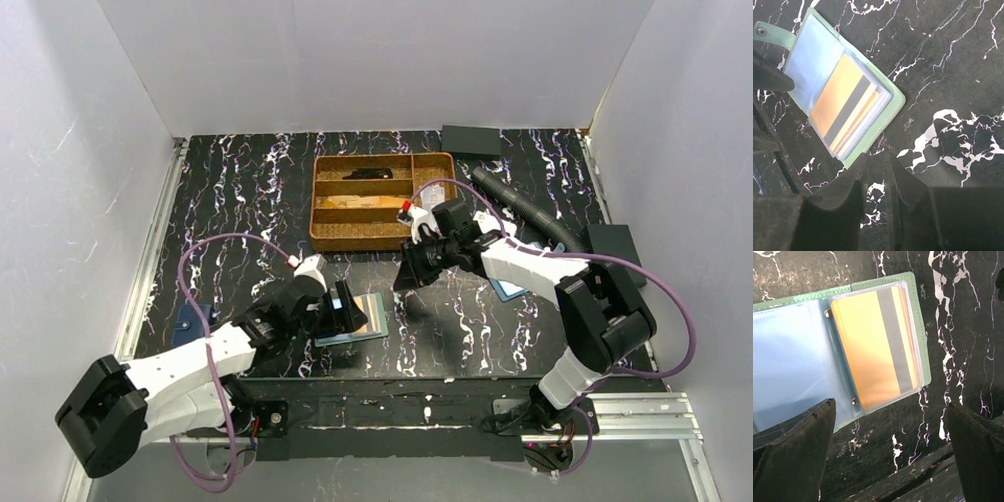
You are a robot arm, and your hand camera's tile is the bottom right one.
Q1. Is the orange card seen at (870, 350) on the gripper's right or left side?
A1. Left.

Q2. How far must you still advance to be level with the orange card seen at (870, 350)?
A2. 0.045 m.

